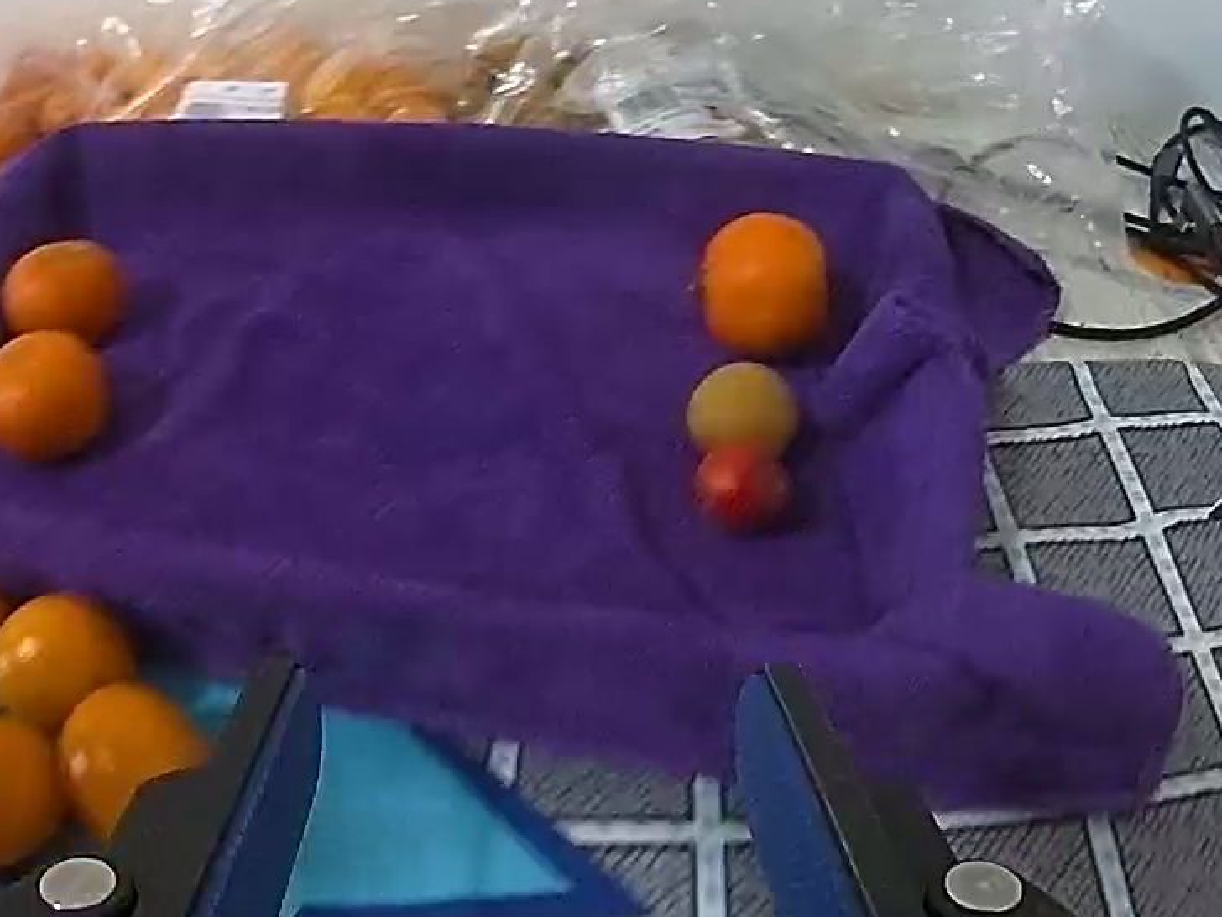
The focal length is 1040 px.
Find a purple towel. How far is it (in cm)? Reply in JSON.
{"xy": [405, 366], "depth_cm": 30.3}
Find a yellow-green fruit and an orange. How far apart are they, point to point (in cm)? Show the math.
Yellow-green fruit: at (741, 405), depth ≈ 25.5 cm
Orange: at (42, 382), depth ≈ 26.9 cm
Offset across the image ≈ 18.9 cm
Depth offset = 26.9 - 25.5 = 1.4 cm
Distance = √(offset across the image² + depth offset²) = √(18.9² + 1.4²) = 19.0 cm
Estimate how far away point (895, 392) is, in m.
0.253
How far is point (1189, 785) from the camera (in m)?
0.184
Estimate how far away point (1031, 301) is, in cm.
31.1
